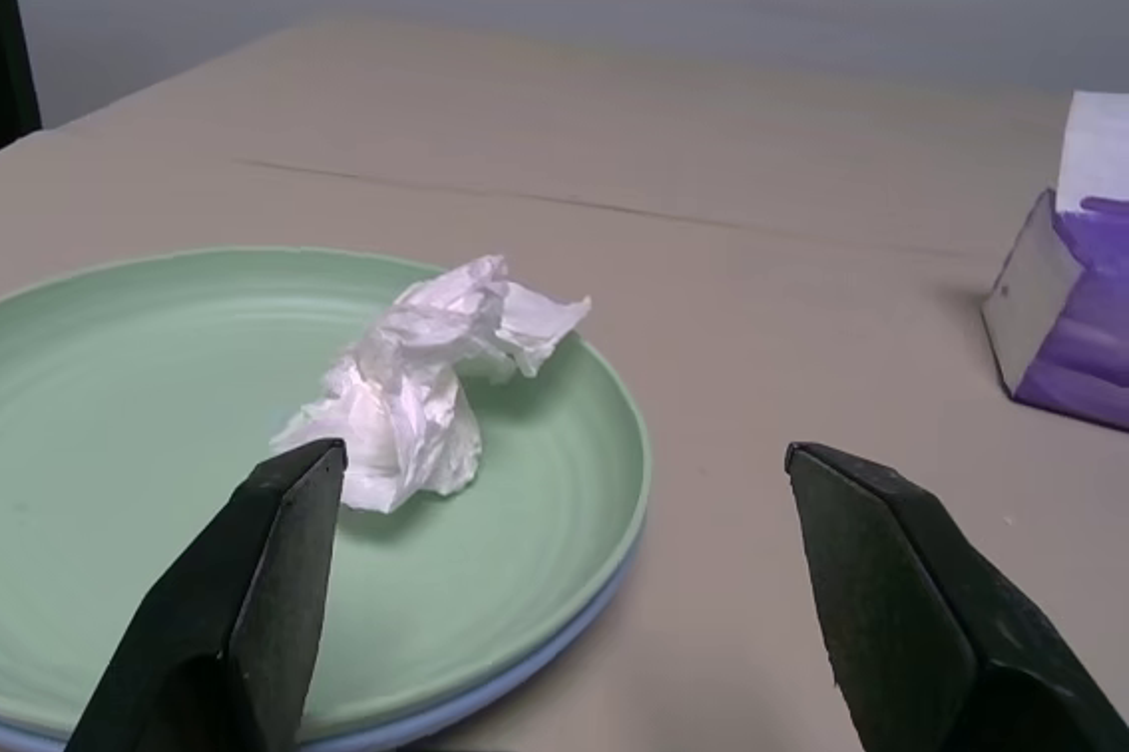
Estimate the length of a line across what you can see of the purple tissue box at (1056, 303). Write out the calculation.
Physical size: about 7.6 cm
Opposite edges: (1056, 211), (1056, 410)
Size in the image = 410 - 211 = 199 px
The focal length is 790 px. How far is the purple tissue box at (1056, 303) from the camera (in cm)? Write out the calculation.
Depth = focal length * physical size / size in the image = 790 * 7.6 / 199 = 30.2 cm
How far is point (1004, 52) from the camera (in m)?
1.179
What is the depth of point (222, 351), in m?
0.263
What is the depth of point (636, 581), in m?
0.206
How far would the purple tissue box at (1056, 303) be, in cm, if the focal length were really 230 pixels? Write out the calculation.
Depth = focal length * physical size / size in the image = 230 * 7.6 / 199 = 8.8 cm
